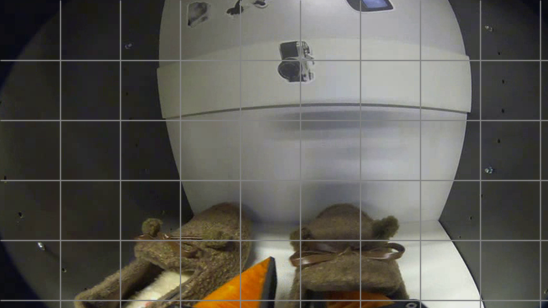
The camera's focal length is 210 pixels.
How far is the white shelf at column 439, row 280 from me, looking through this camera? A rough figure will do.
12 centimeters
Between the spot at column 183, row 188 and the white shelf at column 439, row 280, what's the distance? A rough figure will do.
32 centimeters
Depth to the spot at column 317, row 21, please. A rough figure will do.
16 centimeters
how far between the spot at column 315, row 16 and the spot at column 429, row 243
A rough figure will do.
29 centimeters
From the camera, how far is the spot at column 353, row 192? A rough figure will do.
21 centimeters
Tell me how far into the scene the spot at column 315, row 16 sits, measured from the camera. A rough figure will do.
15 centimeters
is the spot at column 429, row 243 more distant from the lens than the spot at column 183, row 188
No
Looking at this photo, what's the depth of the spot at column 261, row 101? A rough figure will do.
19 centimeters
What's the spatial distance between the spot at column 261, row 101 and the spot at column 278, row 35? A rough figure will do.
8 centimeters
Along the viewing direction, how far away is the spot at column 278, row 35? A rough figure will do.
17 centimeters
